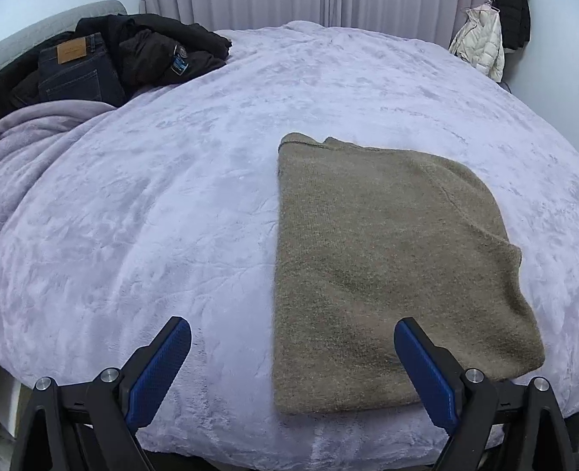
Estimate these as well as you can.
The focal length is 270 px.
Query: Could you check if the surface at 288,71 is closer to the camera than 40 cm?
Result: no
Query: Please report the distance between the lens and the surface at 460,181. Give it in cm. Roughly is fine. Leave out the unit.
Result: 24
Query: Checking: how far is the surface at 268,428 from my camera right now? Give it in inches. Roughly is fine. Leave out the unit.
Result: 6
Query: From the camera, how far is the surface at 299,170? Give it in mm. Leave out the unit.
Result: 253
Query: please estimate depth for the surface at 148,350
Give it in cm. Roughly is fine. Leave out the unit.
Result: 8
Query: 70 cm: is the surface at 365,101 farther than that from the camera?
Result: no
